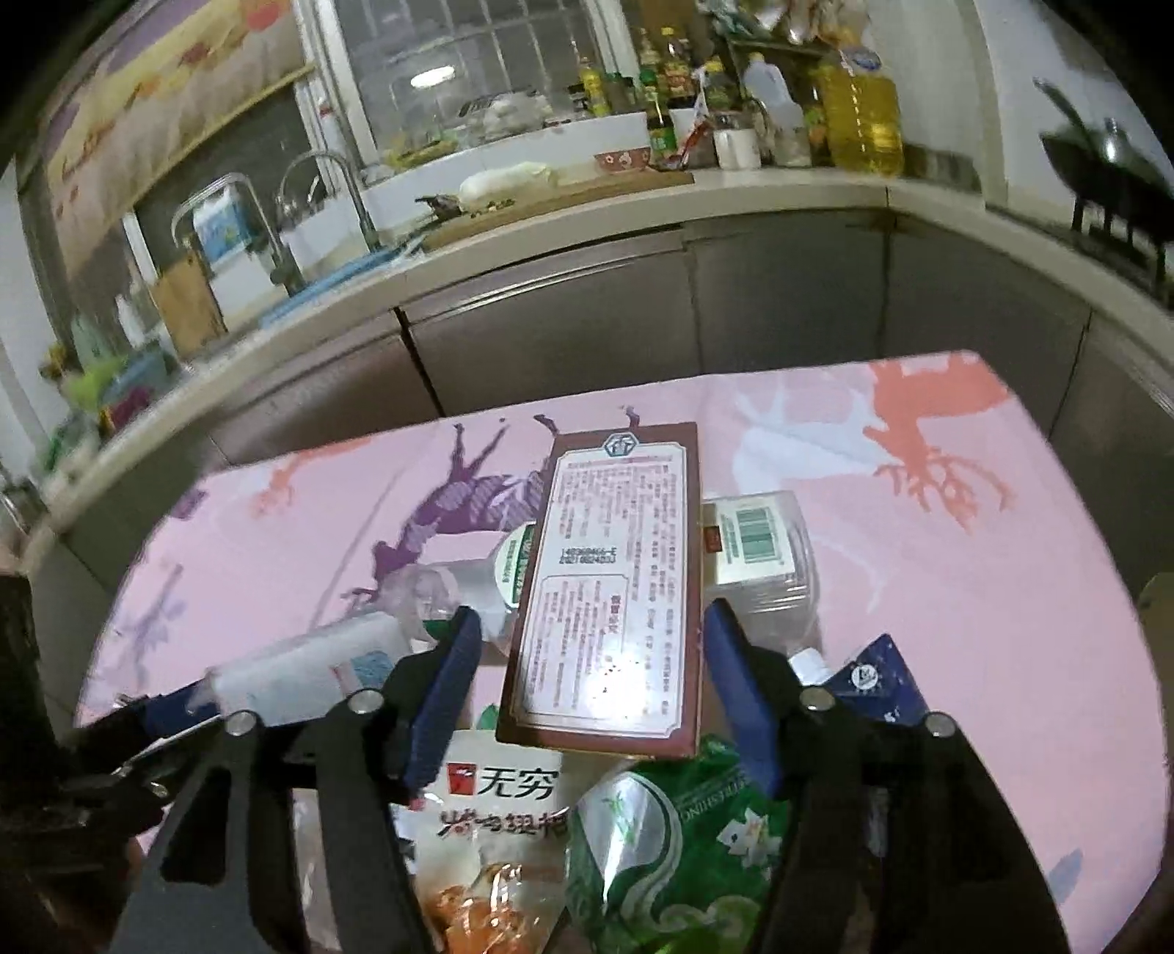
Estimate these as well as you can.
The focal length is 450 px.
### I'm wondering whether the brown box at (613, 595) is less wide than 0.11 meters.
yep

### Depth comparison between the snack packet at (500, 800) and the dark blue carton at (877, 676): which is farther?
snack packet

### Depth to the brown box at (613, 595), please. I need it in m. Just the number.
0.133

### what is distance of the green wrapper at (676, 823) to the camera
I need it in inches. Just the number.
4.3

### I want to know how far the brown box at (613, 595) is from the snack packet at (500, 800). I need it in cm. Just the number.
9.9

